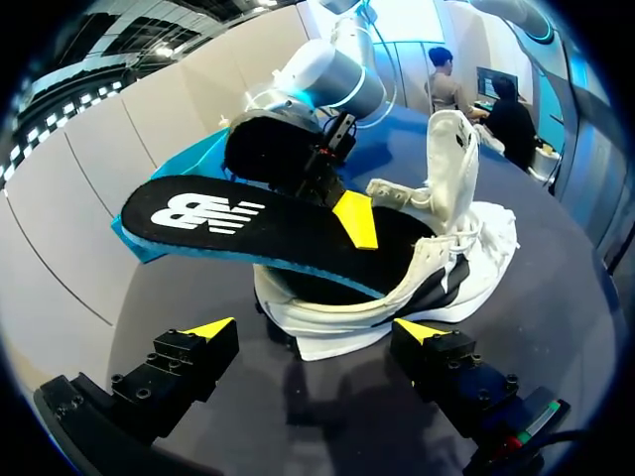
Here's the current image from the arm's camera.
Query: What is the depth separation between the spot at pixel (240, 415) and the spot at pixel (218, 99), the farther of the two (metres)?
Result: approx. 1.669 m
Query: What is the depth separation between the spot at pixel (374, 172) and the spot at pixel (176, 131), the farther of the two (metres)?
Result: approx. 1.422 m
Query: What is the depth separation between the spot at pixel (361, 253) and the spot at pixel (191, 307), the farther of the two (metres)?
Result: approx. 0.136 m
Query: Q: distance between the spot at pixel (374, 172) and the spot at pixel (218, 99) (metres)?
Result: approx. 2.430 m
